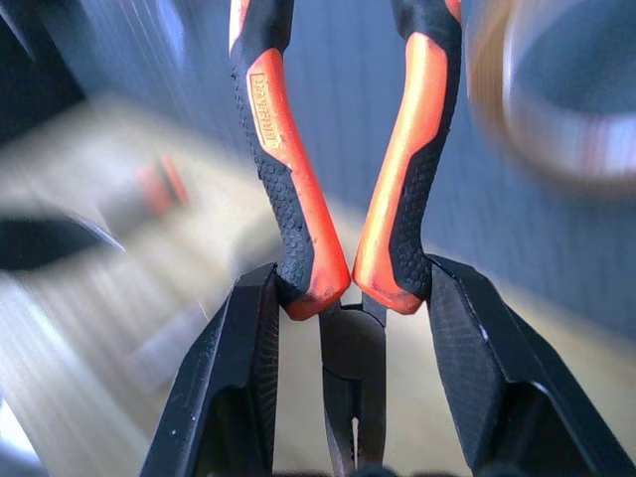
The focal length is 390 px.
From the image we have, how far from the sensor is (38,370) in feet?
1.060

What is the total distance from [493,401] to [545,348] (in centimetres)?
1.3

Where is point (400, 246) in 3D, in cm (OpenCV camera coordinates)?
(1.9, 0.2, 8.4)

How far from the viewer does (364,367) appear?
9.5 cm

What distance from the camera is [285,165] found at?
0.290 feet

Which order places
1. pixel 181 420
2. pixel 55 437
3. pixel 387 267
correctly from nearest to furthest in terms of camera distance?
pixel 181 420
pixel 387 267
pixel 55 437

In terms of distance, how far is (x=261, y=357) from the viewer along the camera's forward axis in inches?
2.80

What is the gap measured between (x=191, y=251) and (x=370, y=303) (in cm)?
33.1

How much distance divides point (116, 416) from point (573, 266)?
34.0 cm

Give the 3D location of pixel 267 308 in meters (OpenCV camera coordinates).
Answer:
(-0.009, 0.014, 0.081)

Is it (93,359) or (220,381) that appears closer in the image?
(220,381)

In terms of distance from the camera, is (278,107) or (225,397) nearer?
(225,397)

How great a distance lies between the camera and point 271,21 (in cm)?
8.6

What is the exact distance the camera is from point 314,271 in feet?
0.277

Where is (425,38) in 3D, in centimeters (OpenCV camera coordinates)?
(2.5, -4.4, 8.5)

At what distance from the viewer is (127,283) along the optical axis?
1.230 feet

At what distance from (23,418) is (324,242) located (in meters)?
0.337

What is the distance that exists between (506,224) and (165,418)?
0.276 metres

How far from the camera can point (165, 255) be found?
0.395 meters

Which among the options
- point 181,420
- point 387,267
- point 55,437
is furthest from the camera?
point 55,437

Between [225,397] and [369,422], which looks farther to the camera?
[369,422]

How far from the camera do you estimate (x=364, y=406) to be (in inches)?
3.84

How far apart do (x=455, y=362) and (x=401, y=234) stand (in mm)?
28
